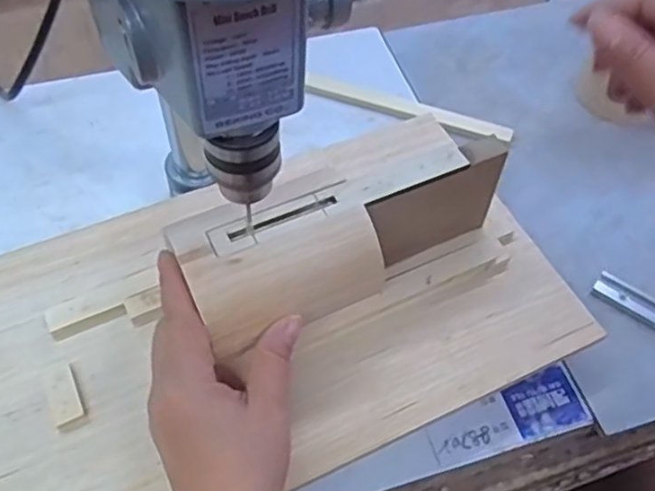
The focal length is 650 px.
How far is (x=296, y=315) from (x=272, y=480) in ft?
0.264

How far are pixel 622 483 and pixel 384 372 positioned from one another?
0.258 meters

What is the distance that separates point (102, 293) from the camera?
40.1 centimetres

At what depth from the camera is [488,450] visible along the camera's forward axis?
1.287 feet

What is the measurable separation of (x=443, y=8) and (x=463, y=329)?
1.247 feet

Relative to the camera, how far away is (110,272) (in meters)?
0.411

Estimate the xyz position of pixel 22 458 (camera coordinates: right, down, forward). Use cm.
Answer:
(-16.1, 11.2, 34.9)

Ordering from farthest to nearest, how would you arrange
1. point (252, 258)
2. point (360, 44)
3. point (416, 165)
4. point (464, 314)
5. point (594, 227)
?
point (360, 44) → point (594, 227) → point (464, 314) → point (416, 165) → point (252, 258)

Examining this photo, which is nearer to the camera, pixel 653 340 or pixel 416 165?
pixel 416 165

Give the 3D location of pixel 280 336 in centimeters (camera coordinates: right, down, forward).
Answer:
(-2.3, 4.6, 33.1)

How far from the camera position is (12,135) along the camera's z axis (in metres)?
0.515

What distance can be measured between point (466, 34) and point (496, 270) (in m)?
0.279

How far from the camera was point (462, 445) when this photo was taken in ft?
1.291

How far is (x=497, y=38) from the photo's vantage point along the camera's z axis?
599 mm

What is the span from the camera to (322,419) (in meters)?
0.370

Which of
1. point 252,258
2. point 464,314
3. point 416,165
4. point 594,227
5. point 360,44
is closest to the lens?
point 252,258

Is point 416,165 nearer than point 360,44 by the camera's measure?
Yes

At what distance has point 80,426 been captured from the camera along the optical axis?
0.359 metres

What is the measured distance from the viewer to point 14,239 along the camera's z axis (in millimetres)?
465

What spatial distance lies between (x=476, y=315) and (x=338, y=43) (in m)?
0.306

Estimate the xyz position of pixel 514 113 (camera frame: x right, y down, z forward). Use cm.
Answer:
(15.8, -11.2, 54.6)

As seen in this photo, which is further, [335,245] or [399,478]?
[399,478]

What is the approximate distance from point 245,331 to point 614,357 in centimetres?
24.8
